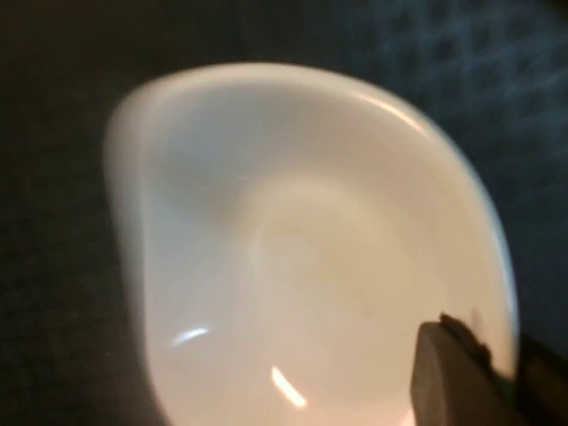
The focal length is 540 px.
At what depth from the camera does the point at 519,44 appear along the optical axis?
0.156 m

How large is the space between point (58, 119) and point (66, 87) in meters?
0.012

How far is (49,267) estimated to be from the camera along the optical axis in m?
0.199

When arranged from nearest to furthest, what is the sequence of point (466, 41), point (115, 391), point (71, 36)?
point (466, 41) < point (71, 36) < point (115, 391)

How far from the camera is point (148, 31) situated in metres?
0.173

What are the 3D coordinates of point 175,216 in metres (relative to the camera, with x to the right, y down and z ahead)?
(-0.037, 0.001, 0.180)

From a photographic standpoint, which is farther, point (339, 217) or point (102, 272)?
point (102, 272)

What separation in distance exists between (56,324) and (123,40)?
0.109 metres

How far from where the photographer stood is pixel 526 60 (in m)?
0.156

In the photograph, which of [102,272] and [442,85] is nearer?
[442,85]

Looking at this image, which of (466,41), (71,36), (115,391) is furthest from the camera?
(115,391)

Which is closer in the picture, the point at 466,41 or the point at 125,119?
the point at 466,41

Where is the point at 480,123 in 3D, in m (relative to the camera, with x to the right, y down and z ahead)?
(0.058, -0.026, 0.163)

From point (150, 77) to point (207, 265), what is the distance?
65 mm

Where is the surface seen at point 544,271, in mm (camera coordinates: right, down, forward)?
(79, 18, 167)

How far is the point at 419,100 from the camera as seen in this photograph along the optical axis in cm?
16.4

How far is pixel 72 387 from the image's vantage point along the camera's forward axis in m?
0.208

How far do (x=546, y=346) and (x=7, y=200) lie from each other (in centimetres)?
19.1

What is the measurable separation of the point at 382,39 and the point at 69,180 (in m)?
0.116

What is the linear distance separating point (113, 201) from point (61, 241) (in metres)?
0.027

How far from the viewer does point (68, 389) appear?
0.682ft

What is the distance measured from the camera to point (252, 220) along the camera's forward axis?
17.3 centimetres

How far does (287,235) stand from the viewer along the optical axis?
0.561 ft
